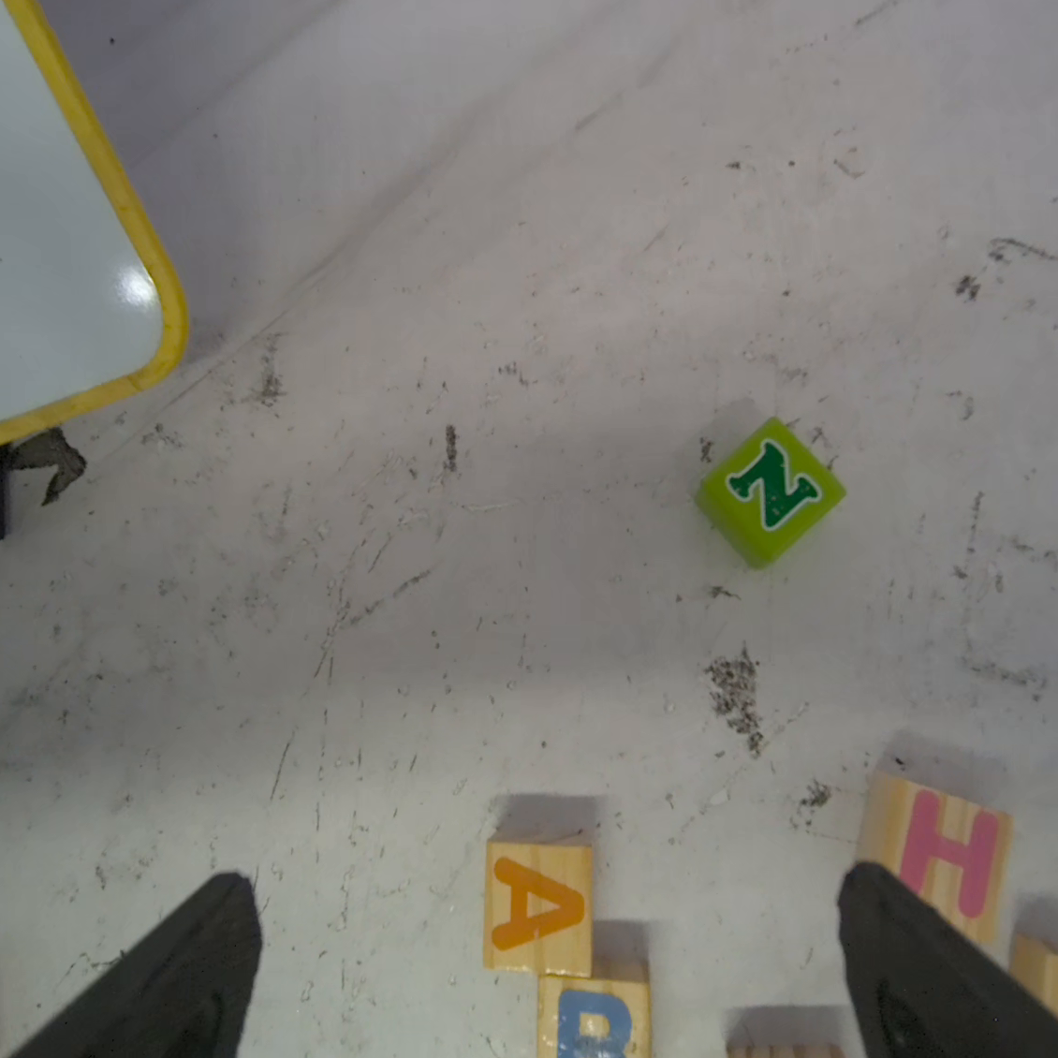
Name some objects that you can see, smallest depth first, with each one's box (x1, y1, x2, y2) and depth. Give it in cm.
1. wooden letter block: [858, 774, 1012, 947]; 15.9 cm
2. wooden letter block: [483, 842, 593, 977]; 17.0 cm
3. green letter cube: [696, 419, 845, 567]; 17.8 cm

